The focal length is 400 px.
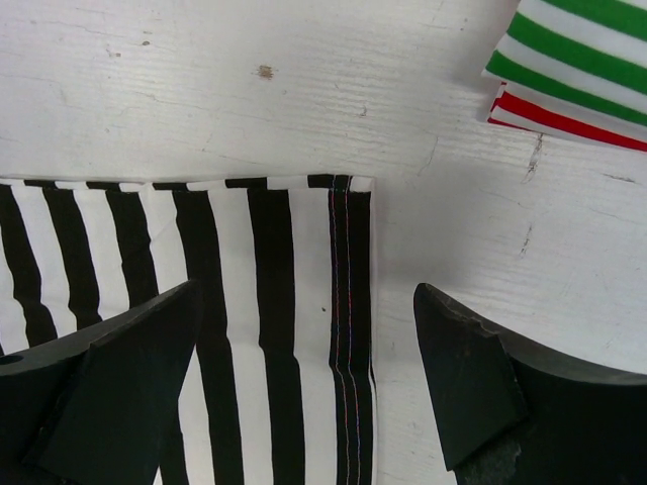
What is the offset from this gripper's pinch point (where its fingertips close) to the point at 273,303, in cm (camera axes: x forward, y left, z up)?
(4.8, 1.9, -1.1)

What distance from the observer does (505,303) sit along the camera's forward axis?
0.564 ft

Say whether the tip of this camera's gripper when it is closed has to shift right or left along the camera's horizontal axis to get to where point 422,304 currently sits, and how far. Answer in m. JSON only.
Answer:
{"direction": "right", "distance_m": 0.042}

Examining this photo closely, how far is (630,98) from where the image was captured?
9.8 cm

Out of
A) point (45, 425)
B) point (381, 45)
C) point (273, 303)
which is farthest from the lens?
point (273, 303)

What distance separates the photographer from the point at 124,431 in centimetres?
9.3

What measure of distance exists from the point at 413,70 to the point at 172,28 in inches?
4.03

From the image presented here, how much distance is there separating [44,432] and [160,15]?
16.4 cm

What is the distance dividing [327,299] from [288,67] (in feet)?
0.341

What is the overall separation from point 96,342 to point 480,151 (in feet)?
0.471

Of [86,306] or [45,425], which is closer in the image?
[45,425]

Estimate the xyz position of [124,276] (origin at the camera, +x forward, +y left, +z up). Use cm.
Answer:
(21.2, 10.7, -1.5)

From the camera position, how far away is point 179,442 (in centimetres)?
24.4

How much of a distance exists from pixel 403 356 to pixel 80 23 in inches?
8.32

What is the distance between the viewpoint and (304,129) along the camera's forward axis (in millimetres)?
167

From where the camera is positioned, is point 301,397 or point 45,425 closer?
point 45,425

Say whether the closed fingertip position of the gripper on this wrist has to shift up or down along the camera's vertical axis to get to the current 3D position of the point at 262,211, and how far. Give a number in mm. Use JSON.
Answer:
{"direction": "up", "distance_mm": 34}

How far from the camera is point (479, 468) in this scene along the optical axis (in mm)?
89

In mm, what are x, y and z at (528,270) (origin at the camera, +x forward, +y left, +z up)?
(165, -86, -9)

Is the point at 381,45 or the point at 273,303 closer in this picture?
the point at 381,45

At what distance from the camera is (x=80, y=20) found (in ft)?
0.566

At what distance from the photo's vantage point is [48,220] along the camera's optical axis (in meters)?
0.212

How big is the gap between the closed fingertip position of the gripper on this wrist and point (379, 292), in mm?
47

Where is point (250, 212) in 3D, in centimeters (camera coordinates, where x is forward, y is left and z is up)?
(18.5, 3.4, 1.7)

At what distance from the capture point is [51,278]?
0.224m

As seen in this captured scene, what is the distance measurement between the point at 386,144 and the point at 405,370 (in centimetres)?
10.8

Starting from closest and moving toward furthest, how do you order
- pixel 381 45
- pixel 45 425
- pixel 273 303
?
pixel 45 425, pixel 381 45, pixel 273 303
